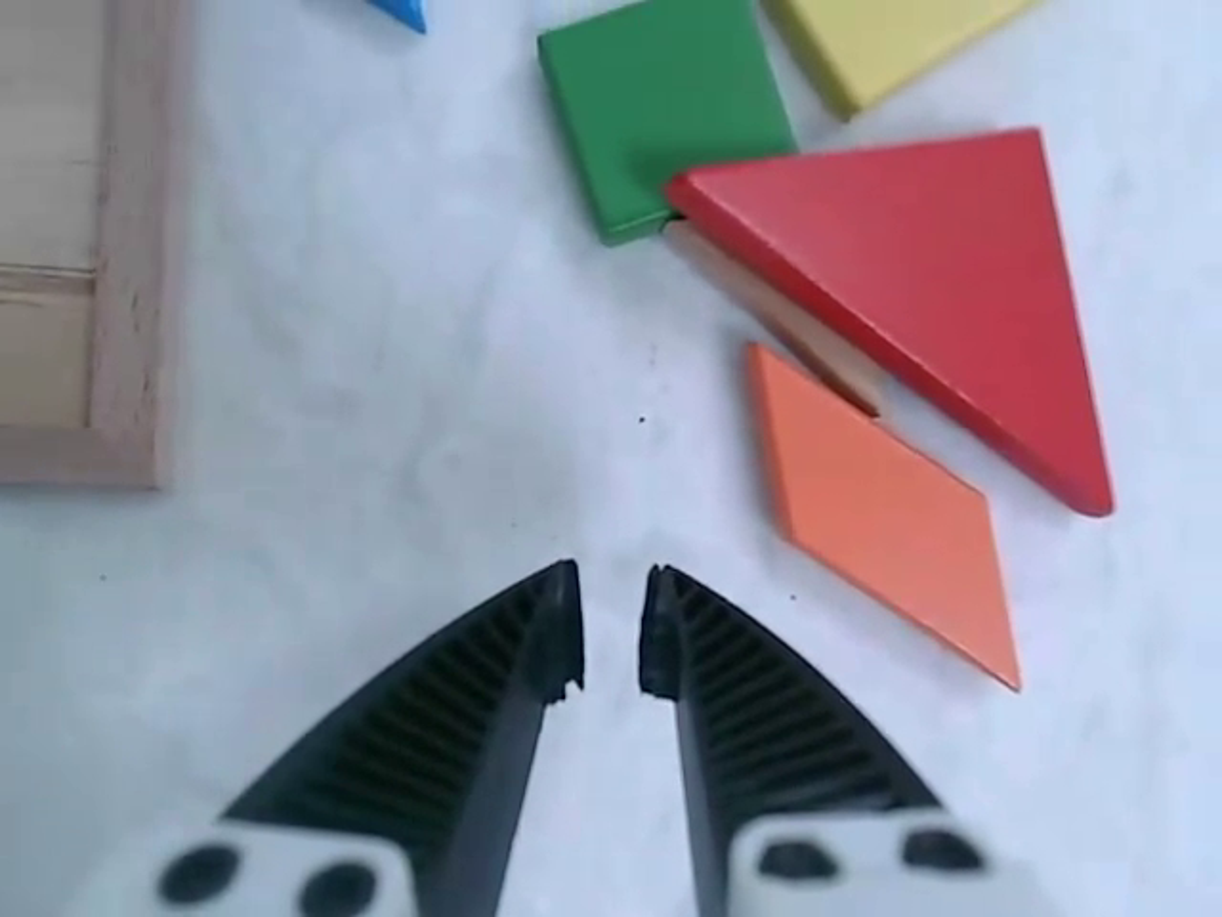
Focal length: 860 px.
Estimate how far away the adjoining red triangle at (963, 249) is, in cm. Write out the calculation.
Physical size ~ 4.6 cm
Endpoints: (881, 361), (1041, 145)
Apparent size = sqrt((1041 - 881)**2 + (361 - 145)**2) = 269 px
Depth = focal length * physical size / apparent size = 860 * 4.6 / 269 = 14.7 cm
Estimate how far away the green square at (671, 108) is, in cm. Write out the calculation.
Physical size ~ 3.5 cm
Endpoints: (569, 142), (772, 75)
Apparent size = sqrt((772 - 569)**2 + (142 - 75)**2) = 214 px
Depth = focal length * physical size / apparent size = 860 * 3.5 / 214 = 14.1 cm
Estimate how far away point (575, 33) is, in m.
0.139
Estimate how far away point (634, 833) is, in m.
0.152
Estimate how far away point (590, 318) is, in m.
0.149
